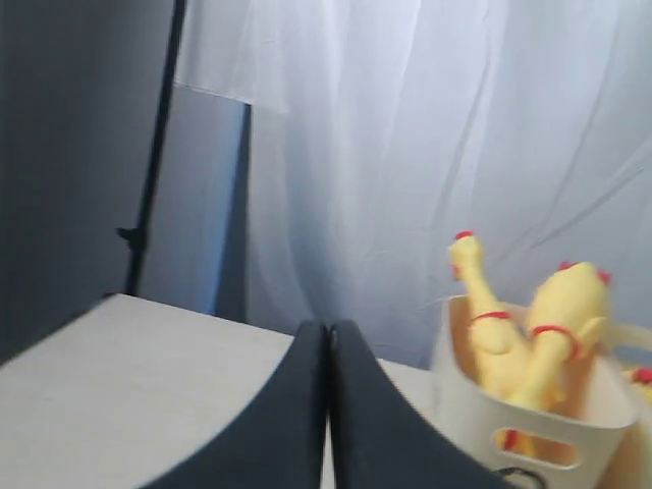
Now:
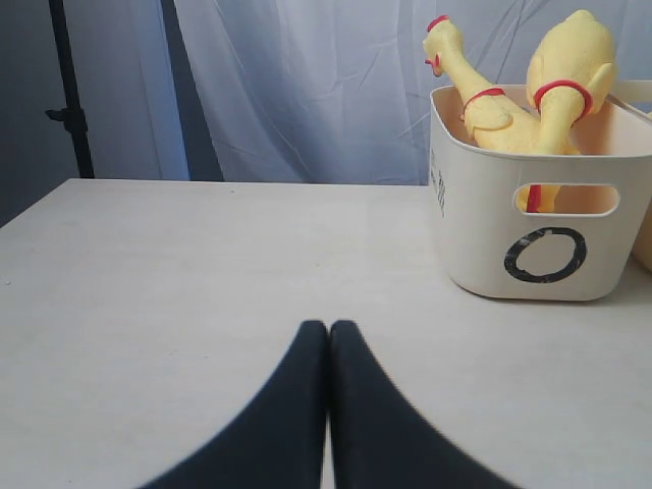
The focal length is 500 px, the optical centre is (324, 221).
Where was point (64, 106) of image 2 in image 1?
[135, 227]
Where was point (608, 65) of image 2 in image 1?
[598, 319]
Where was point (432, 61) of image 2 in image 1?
[454, 266]
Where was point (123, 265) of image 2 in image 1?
[150, 398]
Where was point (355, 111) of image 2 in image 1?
[379, 280]
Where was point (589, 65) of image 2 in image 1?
[581, 316]
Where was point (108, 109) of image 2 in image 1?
[166, 222]
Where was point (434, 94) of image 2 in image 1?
[449, 301]
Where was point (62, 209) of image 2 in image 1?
[109, 324]
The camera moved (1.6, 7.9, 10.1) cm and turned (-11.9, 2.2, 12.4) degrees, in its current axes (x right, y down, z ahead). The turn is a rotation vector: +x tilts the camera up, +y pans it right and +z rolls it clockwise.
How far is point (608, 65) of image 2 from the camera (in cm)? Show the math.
Match in image 1: (598, 319)
Lens distortion: small
Corrected for the turn = (598, 319) rotated by (11.9, -2.2, -12.4) degrees = (575, 157)
Parallax in y = 157 - 65 = 92 px
Pixels from centre = 157 - 221 = -64 px
Depth = (focal length * move down - pixels from centre * move ahead) / parallax = (500 * 7.9 - (-64) * 10.1) / 92 = (3950 - (-646.4)) / 92 = 4596.4 / 92 = 50.0 cm
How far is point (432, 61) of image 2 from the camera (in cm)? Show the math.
Match in image 1: (454, 266)
Lens distortion: small
Corrected for the turn = (454, 266) rotated by (11.9, -2.2, -12.4) degrees = (430, 136)
Parallax in y = 136 - 61 = 75 px
Pixels from centre = 136 - 221 = -85 px
Depth = (focal length * move down - pixels from centre * move ahead) / parallax = (500 * 7.9 - (-85) * 10.1) / 75 = (3950 - (-858.5)) / 75 = 4808.5 / 75 = 64.1 cm
